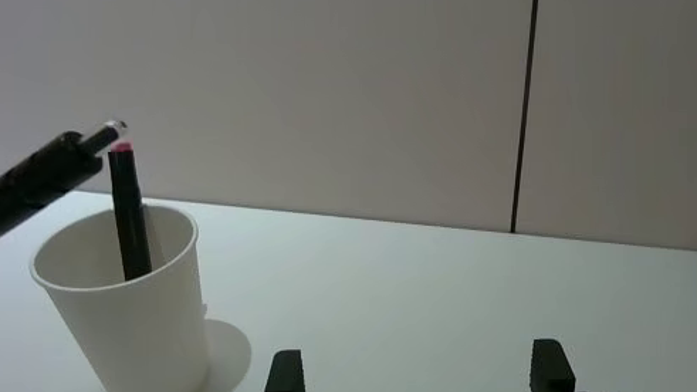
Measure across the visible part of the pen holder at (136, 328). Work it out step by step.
Real span: about 12.8 cm
Edges: (92, 216), (200, 384)
Span in pixels = sqrt((200 - 92)^2 + (384 - 216)^2) = 200 px
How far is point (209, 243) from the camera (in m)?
0.527
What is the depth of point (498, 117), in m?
0.475
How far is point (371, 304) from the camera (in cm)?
44.9
